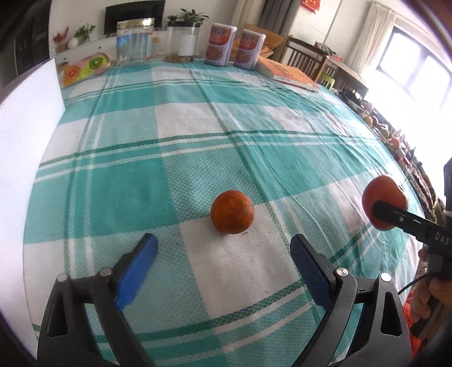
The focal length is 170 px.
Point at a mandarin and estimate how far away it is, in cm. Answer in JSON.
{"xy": [232, 212], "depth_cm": 11.5}
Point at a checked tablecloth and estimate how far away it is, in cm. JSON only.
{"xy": [197, 118], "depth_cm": 20.8}
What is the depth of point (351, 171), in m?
0.232
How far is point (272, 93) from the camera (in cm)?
32.9
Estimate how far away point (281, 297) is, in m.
0.108
